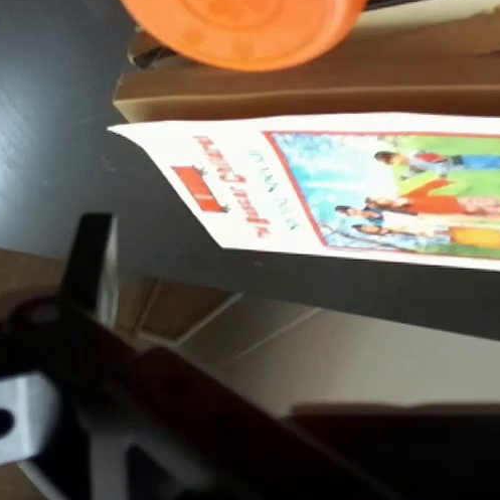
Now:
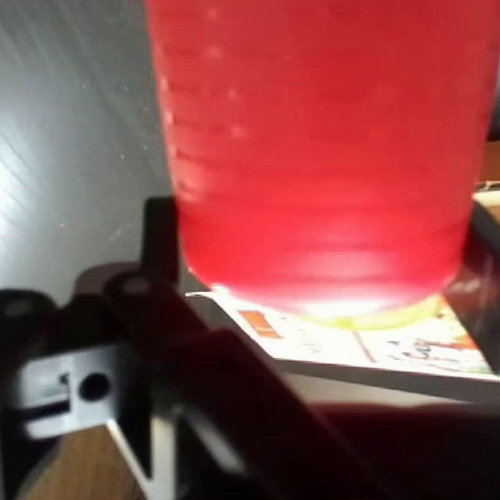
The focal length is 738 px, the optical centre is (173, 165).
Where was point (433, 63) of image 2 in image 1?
out of view
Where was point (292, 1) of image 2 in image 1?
out of view
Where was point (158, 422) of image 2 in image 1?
on the gripper
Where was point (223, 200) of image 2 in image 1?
out of view
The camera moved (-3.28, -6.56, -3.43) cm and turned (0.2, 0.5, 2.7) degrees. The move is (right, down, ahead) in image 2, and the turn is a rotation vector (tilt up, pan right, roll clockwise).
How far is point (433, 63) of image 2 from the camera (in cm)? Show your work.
Match in image 1: out of view, so can't triangulate
Estimated depth ≈ 11.3 cm
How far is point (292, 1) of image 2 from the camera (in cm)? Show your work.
Match in image 1: out of view, so can't triangulate
Estimated depth ≈ 10.9 cm
